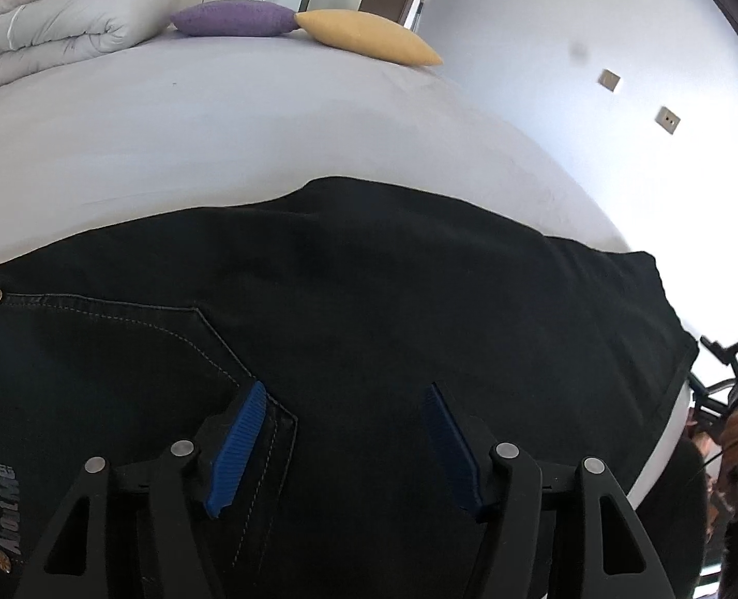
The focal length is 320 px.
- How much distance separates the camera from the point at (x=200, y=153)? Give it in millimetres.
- It's roughly 240 mm from the lens.
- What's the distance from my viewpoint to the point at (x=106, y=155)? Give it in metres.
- I'd estimate 0.208 m.
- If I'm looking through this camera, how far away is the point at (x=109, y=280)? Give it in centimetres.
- It's about 13.1 cm away.
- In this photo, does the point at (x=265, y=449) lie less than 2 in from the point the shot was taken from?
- no
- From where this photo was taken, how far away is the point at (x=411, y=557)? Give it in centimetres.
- It's 9.8 cm away.
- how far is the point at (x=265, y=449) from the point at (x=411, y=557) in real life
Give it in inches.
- Roughly 3.0 in.
